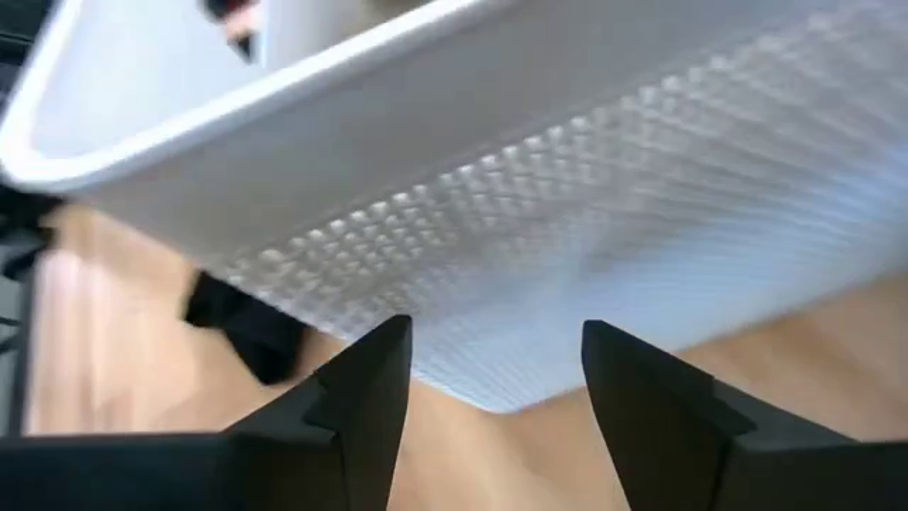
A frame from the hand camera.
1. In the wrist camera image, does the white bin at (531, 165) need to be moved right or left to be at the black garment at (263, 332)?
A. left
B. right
A
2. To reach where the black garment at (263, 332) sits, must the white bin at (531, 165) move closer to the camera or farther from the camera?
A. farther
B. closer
A
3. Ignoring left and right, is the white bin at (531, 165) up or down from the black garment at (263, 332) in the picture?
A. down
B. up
B
